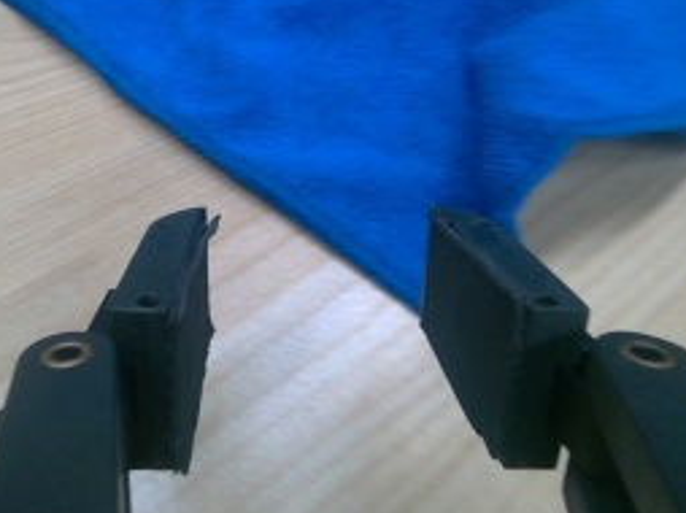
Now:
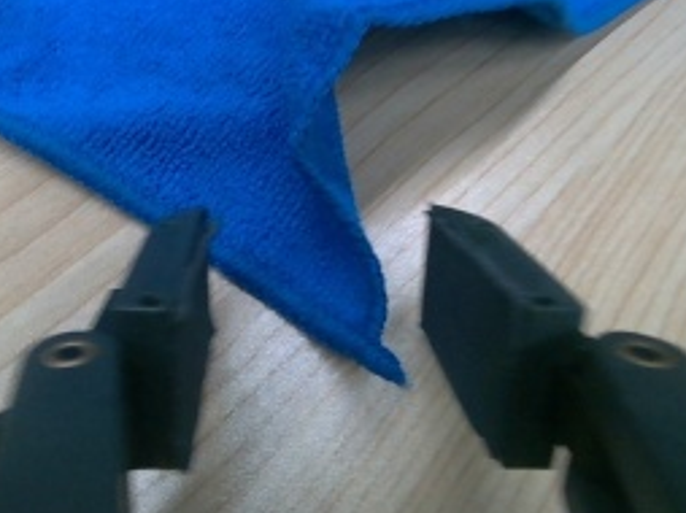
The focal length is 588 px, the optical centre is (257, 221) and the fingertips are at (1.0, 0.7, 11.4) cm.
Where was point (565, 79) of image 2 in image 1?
out of view
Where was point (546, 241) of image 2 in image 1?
[681, 319]
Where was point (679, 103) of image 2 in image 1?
out of view
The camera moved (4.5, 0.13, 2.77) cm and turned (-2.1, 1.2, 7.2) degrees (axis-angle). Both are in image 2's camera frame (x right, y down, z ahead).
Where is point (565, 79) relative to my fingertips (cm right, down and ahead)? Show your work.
Same point in image 1: out of view, so can't triangulate
Estimated depth ≈ 14.5 cm
Right of the camera = (x - centre x) × depth / focal length = (565 - 257) × 14.5 / 588 = 7.6 cm
Down from the camera = (y - centre y) × depth / focal length = (79 - 221) × 14.5 / 588 = -3.5 cm
Offset = (right, down, depth) - fingertips = (7.6, -3.5, 14.5) - (1.0, 0.7, 11.4) = (6.6, -4.2, 3.1) cm
Would closing now pinch that exact spot? no
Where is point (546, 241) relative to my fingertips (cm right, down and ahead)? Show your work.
Same point in image 1: (681, 319)
Lens distortion: small
Without the rotation = (681, 319) rotated by (2.1, -1.2, -7.2) degrees = (668, 244)
Shift in x = 668 - 546 = 122 px
Pixels from centre = 668 - 257 = 411 px
Depth = (focal length × move right - pixels from centre × move ahead) / shift = (588 × 4.5 - 411 × 2.77) / 122 = (2646 - 1138.47) / 122 = 1507.53 / 122 = 12.4 cm
Right of the camera = (x - centre x) × depth / focal length = (546 - 257) × 12.4 / 588 = 6.1 cm
Down from the camera = (y - centre y) × depth / focal length = (241 - 221) × 12.4 / 588 = 0.4 cm
Offset = (right, down, depth) - fingertips = (6.1, 0.4, 12.4) - (1.0, 0.7, 11.4) = (5.1, -0.3, 1.0) cm
Would closing now pinch that exact spot? no
